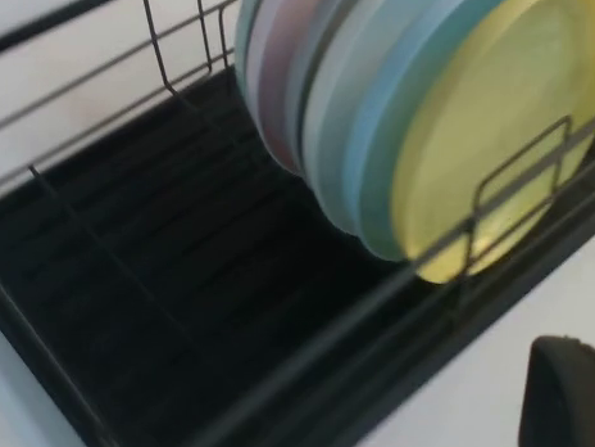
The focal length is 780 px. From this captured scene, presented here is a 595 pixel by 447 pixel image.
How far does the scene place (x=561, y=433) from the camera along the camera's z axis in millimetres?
87

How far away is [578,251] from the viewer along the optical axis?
45.7cm

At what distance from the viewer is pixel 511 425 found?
1.305 ft

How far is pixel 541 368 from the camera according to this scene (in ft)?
0.343

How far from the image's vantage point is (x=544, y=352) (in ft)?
0.352

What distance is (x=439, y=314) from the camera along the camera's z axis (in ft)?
1.353

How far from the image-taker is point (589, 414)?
8.8 centimetres

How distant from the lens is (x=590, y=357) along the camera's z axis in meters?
0.105

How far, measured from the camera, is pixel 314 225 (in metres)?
0.464
